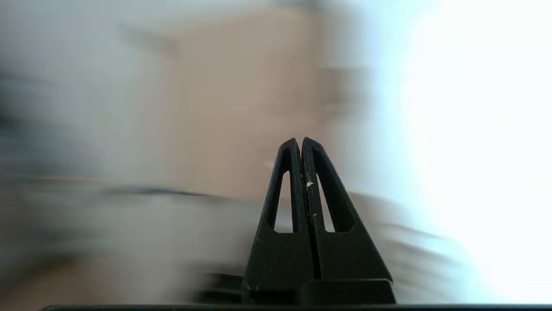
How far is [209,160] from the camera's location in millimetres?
513

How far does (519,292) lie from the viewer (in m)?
0.533

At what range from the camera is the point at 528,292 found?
20.70 inches

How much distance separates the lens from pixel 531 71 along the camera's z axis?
0.428 metres

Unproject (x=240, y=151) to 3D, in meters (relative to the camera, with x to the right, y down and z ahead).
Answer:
(-0.064, -0.009, 0.499)

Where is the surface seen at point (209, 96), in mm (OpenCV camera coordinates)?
(-116, -104, 489)

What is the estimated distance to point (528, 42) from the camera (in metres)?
0.418

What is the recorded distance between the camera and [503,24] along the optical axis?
42.1cm

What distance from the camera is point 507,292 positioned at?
543 mm

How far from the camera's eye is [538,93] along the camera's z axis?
0.434m

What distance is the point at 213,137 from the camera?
502 millimetres
